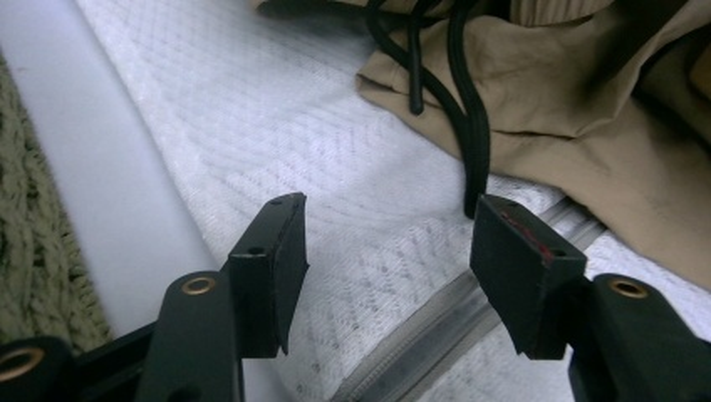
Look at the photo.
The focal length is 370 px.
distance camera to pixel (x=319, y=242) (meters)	0.119
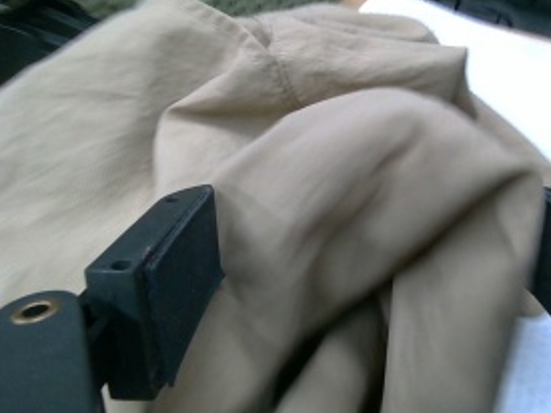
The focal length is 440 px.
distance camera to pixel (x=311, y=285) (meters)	0.096
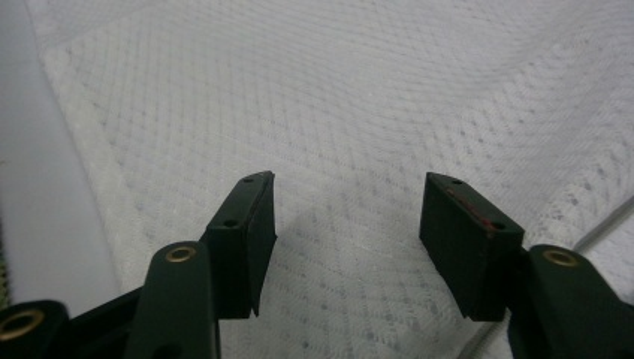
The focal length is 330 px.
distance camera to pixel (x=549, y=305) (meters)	0.054
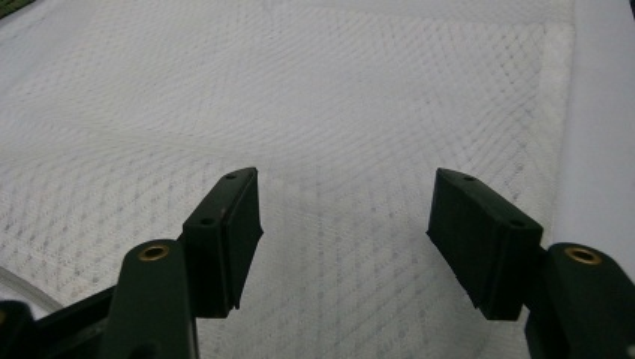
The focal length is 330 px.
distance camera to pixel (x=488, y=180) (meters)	0.128
